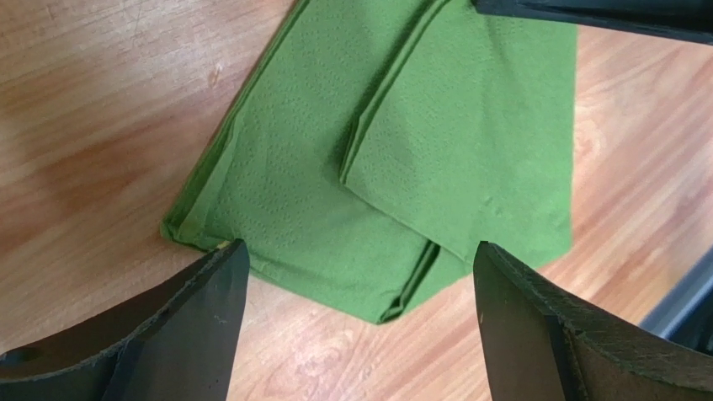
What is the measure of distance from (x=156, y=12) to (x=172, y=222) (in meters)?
0.05

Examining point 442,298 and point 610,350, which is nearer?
point 610,350

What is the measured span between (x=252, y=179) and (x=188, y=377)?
0.214ft

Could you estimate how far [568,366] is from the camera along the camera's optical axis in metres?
0.08

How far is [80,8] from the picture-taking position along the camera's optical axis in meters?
0.11

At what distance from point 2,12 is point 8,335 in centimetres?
7.3

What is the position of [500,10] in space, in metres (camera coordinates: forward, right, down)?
(0.169, 0.045, -0.060)

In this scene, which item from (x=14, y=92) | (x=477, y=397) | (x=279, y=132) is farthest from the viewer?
(x=477, y=397)

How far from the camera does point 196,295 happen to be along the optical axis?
10.5 centimetres

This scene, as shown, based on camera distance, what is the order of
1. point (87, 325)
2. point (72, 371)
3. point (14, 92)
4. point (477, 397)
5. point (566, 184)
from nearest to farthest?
1. point (72, 371)
2. point (87, 325)
3. point (14, 92)
4. point (566, 184)
5. point (477, 397)

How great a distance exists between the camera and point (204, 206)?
147 millimetres

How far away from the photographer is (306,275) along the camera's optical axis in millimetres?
177

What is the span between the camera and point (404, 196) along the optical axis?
7.56 inches

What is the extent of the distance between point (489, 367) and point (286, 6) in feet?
0.34

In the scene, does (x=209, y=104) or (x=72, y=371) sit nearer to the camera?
(x=72, y=371)

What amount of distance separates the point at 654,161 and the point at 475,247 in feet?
0.48

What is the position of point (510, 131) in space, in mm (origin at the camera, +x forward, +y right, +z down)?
(215, 61, -27)

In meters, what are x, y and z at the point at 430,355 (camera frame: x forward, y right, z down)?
(0.235, 0.032, 0.066)

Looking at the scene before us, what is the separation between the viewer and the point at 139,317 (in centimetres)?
9.1

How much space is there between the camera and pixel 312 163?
164 mm

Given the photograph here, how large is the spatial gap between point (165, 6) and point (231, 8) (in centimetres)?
1.6

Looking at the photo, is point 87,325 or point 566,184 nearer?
point 87,325

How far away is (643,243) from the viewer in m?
0.33
